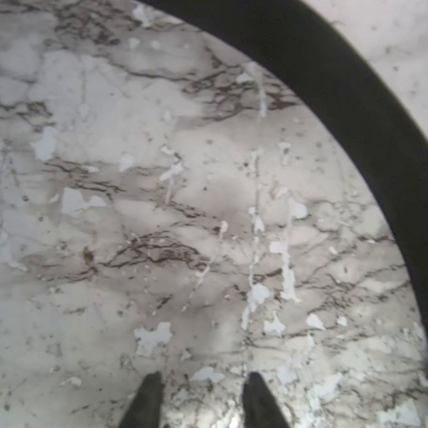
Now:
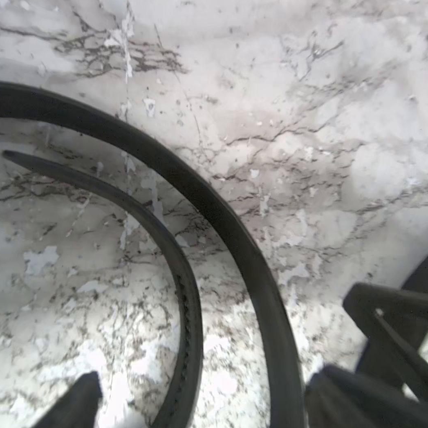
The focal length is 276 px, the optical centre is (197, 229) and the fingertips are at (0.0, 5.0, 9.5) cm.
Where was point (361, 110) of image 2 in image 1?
out of view
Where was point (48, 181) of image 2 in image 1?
[167, 244]
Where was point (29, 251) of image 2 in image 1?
[141, 327]
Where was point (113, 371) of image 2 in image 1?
out of view
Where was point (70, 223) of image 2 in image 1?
[187, 295]
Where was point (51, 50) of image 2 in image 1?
[179, 93]
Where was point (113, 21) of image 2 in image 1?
[247, 53]
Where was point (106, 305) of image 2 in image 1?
[221, 400]
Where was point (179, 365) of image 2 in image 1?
out of view
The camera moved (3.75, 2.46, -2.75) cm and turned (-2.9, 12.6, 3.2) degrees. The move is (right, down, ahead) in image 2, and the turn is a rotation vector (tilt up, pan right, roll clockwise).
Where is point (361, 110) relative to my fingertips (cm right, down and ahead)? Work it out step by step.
In image 1: out of view, so can't triangulate
Depth by eye: about 22.6 cm
Right of the camera: about 13.4 cm
Down from the camera: about -9.1 cm
From the fingertips = (right, down, depth) - fingertips = (13.4, -9.1, 22.6) - (0.0, 5.0, 9.5) = (13.4, -14.1, 13.1) cm
Would closing now pinch that exact spot? no
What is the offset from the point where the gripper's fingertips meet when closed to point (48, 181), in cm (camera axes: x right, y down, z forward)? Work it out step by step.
In image 1: (167, 244)
Lens distortion: small
With the camera's turn undone = (167, 244) rotated by (2.9, -12.6, -3.2) degrees = (104, 234)
Disparity in x = 104 - 48 = 56 px
Pixels from centre = 104 - 197 = -93 px
Depth = (focal length * move right - pixels from centre * move ahead) / disparity = (276 * 3.75 - (-93) * (-2.75)) / 56 = (1035 - 255.75) / 56 = 779.25 / 56 = 13.9 cm
Right of the camera = (x - centre x) * depth / focal length = (48 - 197) * 13.9 / 276 = -7.5 cm
Down from the camera = (y - centre y) * depth / focal length = (181 - 229) * 13.9 / 276 = -2.4 cm
From the fingertips = (right, down, depth) - fingertips = (-7.5, -2.4, 13.9) - (0.0, 5.0, 9.5) = (-7.5, -7.4, 4.4) cm
Would closing now pinch that exact spot? no
